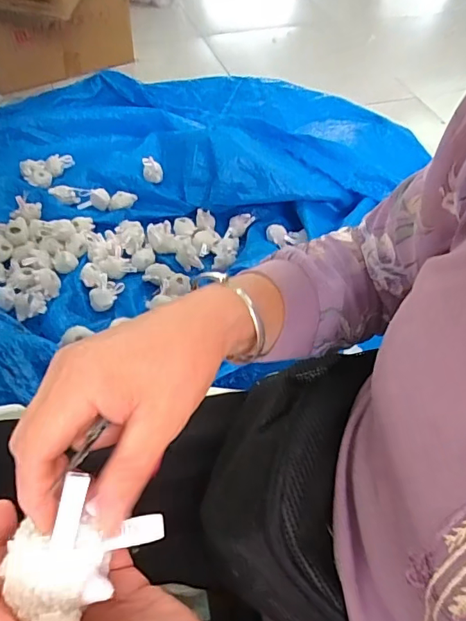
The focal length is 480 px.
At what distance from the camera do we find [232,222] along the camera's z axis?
1.16m

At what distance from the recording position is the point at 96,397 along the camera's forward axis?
237 mm

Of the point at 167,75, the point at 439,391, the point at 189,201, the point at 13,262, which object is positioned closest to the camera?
the point at 439,391

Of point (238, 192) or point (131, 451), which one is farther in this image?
point (238, 192)

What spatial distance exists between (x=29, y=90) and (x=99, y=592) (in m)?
1.66

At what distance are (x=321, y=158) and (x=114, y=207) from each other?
0.52 meters

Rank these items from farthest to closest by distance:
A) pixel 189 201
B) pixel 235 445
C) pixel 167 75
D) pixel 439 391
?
pixel 167 75 → pixel 189 201 → pixel 235 445 → pixel 439 391

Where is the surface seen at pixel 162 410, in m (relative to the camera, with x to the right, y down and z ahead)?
(-0.037, 0.052, 0.251)

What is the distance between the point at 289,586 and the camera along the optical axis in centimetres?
30.0

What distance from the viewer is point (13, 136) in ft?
4.25

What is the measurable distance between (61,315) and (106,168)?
16.57 inches

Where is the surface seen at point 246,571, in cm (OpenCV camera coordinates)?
(0.9, 17.2, 31.7)

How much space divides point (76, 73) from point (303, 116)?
0.75 meters

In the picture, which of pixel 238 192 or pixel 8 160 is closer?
pixel 238 192

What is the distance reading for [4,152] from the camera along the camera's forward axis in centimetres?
127.1

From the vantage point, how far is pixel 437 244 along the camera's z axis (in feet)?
0.99

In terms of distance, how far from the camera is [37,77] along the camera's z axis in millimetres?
1489

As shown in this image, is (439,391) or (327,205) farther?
(327,205)

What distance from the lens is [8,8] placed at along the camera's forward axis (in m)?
1.19

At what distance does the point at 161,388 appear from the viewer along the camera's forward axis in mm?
252

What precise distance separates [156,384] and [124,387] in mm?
17

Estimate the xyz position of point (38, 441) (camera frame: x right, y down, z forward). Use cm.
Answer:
(-9.2, 6.2, 22.9)

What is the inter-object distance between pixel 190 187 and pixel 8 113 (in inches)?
23.29
